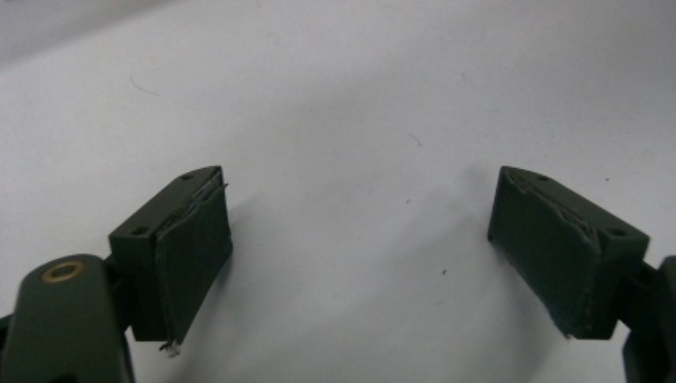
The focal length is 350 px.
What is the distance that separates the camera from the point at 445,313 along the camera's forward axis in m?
0.096

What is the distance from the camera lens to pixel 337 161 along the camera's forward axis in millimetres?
117

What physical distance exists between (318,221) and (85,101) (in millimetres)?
99

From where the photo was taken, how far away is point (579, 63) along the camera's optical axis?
0.456 feet

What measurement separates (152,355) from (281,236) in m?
0.045

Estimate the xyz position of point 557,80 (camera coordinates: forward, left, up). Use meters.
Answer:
(0.135, -0.086, 0.044)

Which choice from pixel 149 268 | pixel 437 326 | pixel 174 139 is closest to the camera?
pixel 149 268

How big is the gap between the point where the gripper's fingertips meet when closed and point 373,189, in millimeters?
3

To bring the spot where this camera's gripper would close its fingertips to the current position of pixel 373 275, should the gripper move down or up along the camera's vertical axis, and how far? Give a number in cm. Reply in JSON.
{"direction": "down", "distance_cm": 2.2}

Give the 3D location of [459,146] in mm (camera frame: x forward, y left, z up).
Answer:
(120, -42, 16)

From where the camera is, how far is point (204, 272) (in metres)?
0.080

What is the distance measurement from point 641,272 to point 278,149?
0.100 m

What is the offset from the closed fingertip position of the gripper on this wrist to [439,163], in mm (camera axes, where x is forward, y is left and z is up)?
(5, -24, 11)

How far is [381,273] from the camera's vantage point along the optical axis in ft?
0.329

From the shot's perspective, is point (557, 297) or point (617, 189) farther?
point (617, 189)

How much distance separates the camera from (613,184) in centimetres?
11.4

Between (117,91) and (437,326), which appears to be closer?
(437,326)

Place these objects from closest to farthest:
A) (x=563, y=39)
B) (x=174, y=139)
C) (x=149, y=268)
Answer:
(x=149, y=268) → (x=174, y=139) → (x=563, y=39)

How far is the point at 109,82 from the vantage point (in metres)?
0.131

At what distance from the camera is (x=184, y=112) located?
0.409 feet

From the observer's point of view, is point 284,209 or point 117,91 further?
point 117,91

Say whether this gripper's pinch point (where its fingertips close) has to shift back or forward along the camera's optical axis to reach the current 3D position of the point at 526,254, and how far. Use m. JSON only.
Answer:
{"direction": "back", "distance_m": 0.028}

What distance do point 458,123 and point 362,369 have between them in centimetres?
8.7

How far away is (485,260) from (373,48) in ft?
0.302

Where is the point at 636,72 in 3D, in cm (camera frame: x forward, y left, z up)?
(13.7, -11.9, 4.8)

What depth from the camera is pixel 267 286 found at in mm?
98

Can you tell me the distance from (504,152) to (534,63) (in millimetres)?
48
